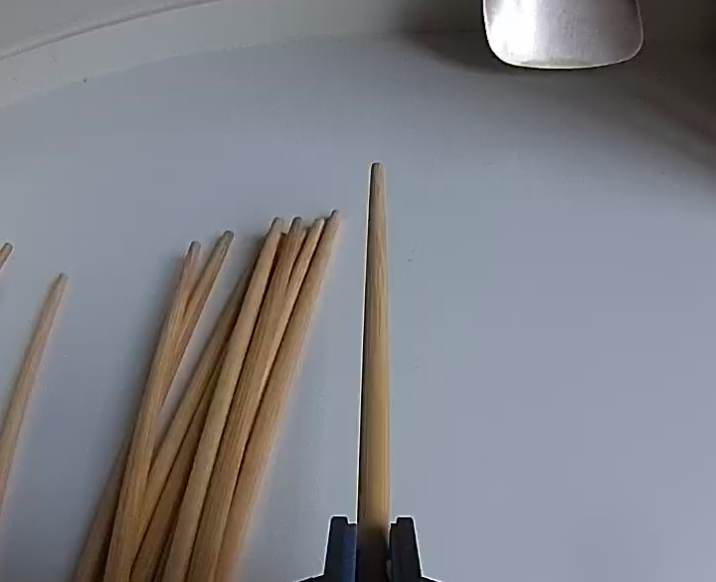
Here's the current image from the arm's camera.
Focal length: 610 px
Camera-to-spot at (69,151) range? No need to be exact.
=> 0.34 meters
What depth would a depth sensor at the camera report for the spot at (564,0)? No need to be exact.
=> 0.30 meters
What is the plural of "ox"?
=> Oxen
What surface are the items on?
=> They are on a smooth, pale grey surface with a curved raised edge.
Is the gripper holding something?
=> Yes, the gripper is holding a thin, tapered stick.
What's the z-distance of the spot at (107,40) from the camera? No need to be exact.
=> 0.40 meters
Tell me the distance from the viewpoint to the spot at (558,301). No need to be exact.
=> 0.21 meters
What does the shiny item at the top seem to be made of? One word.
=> Metal
